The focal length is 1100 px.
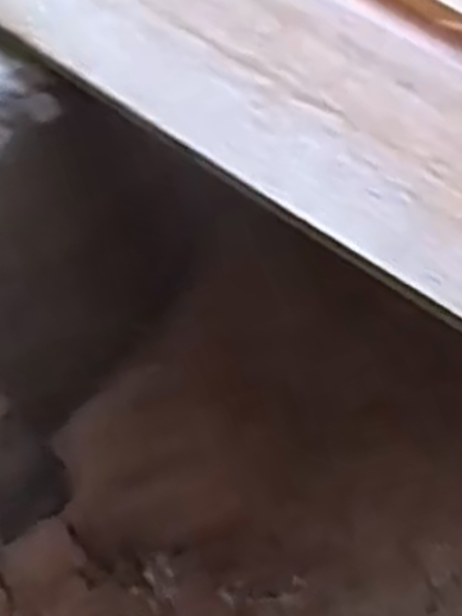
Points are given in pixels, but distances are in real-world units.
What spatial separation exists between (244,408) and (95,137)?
0.43m

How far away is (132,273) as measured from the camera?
151.6 centimetres

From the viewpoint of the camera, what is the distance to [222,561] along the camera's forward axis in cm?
146.2

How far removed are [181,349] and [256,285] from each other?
0.453 feet

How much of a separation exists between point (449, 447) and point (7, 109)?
0.86 meters

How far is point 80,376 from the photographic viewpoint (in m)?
1.50

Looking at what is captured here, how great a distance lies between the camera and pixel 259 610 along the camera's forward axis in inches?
56.43

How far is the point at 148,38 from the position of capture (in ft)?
2.99

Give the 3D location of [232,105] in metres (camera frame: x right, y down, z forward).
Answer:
(0.001, -0.167, 0.894)

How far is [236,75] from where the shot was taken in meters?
0.90

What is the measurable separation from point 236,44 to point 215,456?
2.525ft

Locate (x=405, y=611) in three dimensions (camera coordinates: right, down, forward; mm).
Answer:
(220, 380, 1445)

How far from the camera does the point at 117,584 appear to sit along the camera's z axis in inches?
57.65

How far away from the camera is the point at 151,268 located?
5.008 ft

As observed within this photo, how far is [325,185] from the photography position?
866 millimetres

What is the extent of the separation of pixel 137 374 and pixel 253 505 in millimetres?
237

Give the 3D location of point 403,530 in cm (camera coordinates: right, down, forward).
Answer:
(23.3, 29.6, 152.9)

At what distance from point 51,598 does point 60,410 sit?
23.4 cm
